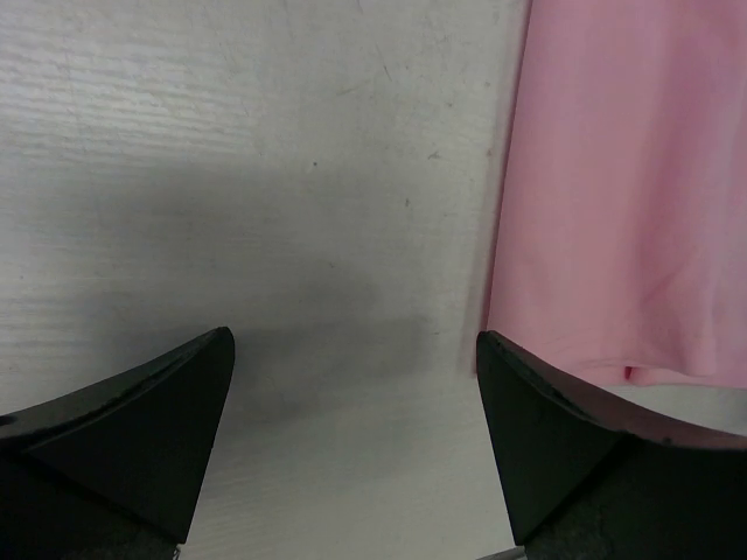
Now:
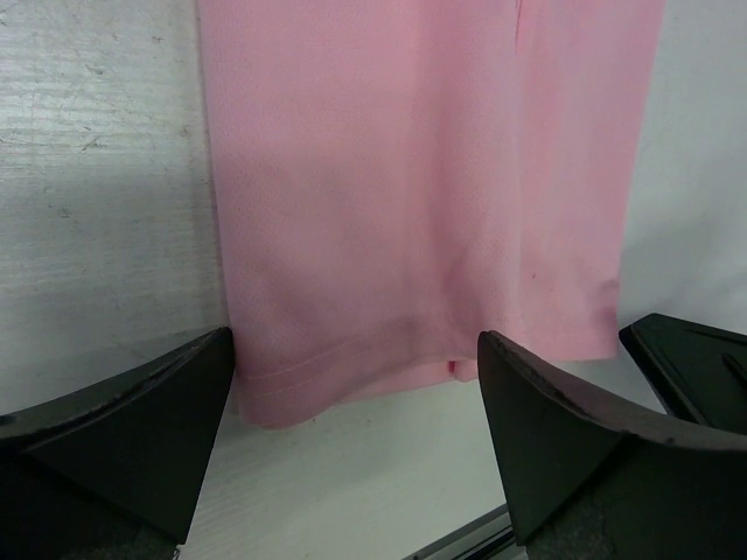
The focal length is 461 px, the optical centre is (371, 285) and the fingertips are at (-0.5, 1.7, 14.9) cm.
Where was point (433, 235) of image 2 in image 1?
[638, 258]
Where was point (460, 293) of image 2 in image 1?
[658, 310]
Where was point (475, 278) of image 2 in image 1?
[677, 299]
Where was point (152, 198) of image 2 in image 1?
[458, 200]
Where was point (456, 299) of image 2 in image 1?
[653, 314]
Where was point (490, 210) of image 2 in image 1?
[702, 242]
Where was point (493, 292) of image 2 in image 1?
[693, 312]
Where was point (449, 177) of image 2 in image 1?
[665, 214]
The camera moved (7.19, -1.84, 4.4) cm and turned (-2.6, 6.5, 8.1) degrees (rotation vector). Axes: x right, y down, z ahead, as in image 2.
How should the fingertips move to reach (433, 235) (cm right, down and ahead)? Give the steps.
In image 1: (638, 258)
Lens distortion: small
With the camera's turn undone = (638, 258) rotated by (2.6, -6.5, -8.1) degrees = (566, 207)
Disparity in x = 566 - 433 = 133 px
Pixels from centre = 566 - 371 = 195 px
Depth = (focal length · move right - pixels from centre · move ahead) / disparity = (461 · 7.19 - 195 · 4.4) / 133 = (3314.59 - 858) / 133 = 2456.59 / 133 = 18.5 cm
Right of the camera = (x - centre x) · depth / focal length = (433 - 371) · 18.5 / 461 = 2.5 cm
Down from the camera = (y - centre y) · depth / focal length = (235 - 285) · 18.5 / 461 = -2.0 cm
From the fingertips = (right, down, depth) - fingertips = (2.5, -2.0, 18.5) - (-0.5, 1.7, 14.9) = (3.0, -3.7, 3.6) cm
Is that point where the fingertips would close? no
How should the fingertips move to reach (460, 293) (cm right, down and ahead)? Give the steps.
In image 1: (658, 310)
Lens distortion: small
With the camera's turn undone = (658, 310) rotated by (2.6, -6.5, -8.1) degrees = (589, 254)
Disparity in x = 589 - 460 = 129 px
Pixels from centre = 589 - 371 = 218 px
Depth = (focal length · move right - pixels from centre · move ahead) / disparity = (461 · 7.19 - 218 · 4.4) / 129 = (3314.59 - 959.2) / 129 = 2355.39 / 129 = 18.3 cm
Right of the camera = (x - centre x) · depth / focal length = (460 - 371) · 18.3 / 461 = 3.5 cm
Down from the camera = (y - centre y) · depth / focal length = (293 - 285) · 18.3 / 461 = 0.3 cm
From the fingertips = (right, down, depth) - fingertips = (3.5, 0.3, 18.3) - (-0.5, 1.7, 14.9) = (4.0, -1.4, 3.4) cm
Is that point where the fingertips would close? no
